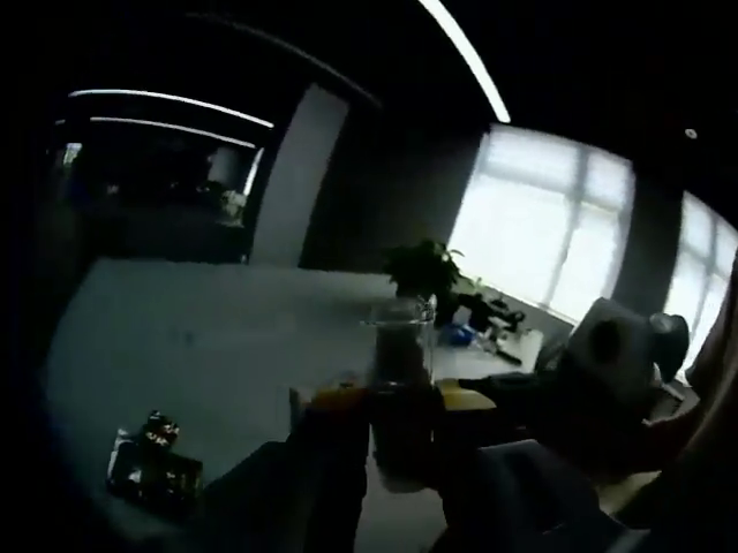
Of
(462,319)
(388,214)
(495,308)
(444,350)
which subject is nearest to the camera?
(444,350)

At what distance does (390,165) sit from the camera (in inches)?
107.79

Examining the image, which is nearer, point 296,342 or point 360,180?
point 296,342

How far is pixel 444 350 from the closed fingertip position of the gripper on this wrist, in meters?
0.752

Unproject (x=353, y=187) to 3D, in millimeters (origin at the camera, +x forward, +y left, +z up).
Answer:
(2966, 505, 1243)

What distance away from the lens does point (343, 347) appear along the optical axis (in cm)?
65.1

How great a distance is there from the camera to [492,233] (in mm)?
2191

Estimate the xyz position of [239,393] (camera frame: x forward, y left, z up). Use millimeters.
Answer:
(348, 279, -201)

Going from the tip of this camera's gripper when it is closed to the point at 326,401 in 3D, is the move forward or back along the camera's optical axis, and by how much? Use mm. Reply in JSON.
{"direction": "back", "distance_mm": 34}

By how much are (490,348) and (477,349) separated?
76 millimetres

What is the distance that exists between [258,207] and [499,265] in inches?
99.73

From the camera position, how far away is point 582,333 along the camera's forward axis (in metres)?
0.123

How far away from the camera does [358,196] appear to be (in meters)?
2.956

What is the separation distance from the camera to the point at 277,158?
6.946 ft

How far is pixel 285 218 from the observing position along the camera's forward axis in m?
2.552

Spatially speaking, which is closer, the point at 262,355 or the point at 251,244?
the point at 262,355

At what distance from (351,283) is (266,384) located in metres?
0.891

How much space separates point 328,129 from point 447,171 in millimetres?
1480

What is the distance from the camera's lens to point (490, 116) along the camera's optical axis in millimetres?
2084

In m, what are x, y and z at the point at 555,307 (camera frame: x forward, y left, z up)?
(1.830, -1.453, -0.211)

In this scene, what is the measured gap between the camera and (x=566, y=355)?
0.135m

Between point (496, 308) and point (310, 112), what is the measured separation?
8.749 feet

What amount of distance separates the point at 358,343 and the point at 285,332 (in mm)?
214

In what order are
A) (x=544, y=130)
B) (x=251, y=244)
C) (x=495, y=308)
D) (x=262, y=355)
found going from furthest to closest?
1. (x=251, y=244)
2. (x=544, y=130)
3. (x=495, y=308)
4. (x=262, y=355)

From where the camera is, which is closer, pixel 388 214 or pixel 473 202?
pixel 473 202

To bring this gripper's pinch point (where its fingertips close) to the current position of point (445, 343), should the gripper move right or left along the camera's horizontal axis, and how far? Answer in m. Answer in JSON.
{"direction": "right", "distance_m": 0.203}

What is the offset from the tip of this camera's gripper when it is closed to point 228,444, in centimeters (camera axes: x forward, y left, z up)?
(11.7, 24.0, -18.8)
